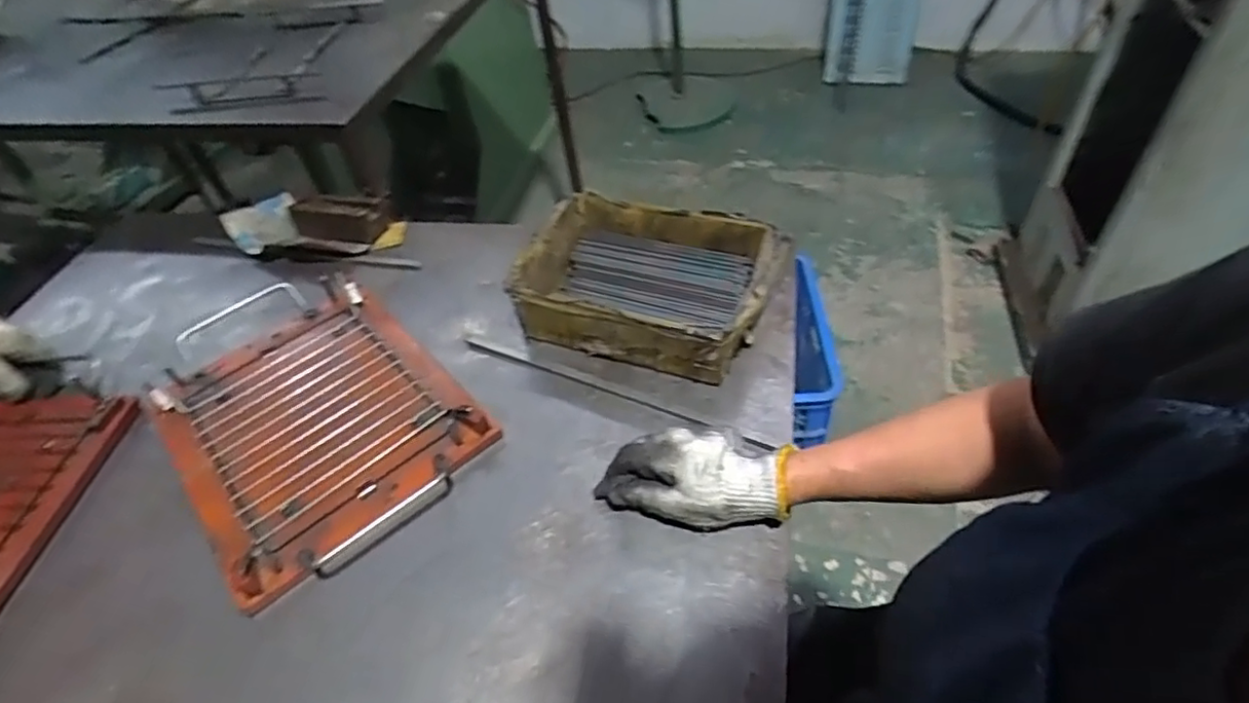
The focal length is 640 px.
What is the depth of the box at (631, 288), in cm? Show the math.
Endpoints: (524, 250), (764, 310)
Real size ≈ 26.1 cm
Size in pixels = √((764 − 524)² + (310 − 250)²) = 247 px
Depth = focal length × real size ÷ size in pixels = 640 × 26.1 ÷ 247 = 67.6 cm
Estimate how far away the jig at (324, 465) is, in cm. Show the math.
Endpoints: (227, 586), (496, 420)
Real size ≈ 31.2 cm
Size in pixels = √((496 − 227)² + (586 − 420)²) = 316 px
Depth = focal length × real size ÷ size in pixels = 640 × 31.2 ÷ 316 = 63.2 cm
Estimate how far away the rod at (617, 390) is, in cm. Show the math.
Endpoints: (464, 337), (777, 446)
Real size ≈ 32.8 cm
Size in pixels = √((777 − 464)² + (446 − 337)²) = 331 px
Depth = focal length × real size ÷ size in pixels = 640 × 32.8 ÷ 331 = 63.4 cm
